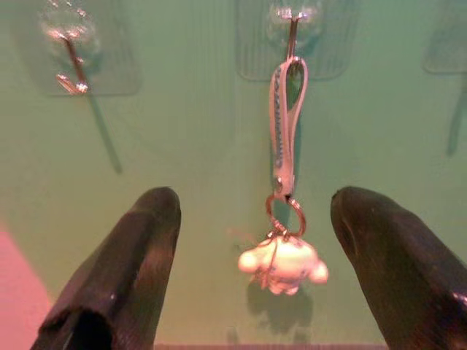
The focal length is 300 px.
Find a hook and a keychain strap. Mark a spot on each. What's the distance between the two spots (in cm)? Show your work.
Hook: at (80, 87), depth ≈ 13.5 cm
Keychain strap: at (282, 118), depth ≈ 14.0 cm
Offset across the image ≈ 9.4 cm
Depth offset = 14.0 − 13.5 = 0.5 cm
Total distance = √(offset across the image² + depth offset²) = √(9.4² + 0.5²) = 9.4 cm
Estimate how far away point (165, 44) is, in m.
0.125
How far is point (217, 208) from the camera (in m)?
0.178
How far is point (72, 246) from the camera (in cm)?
19.5
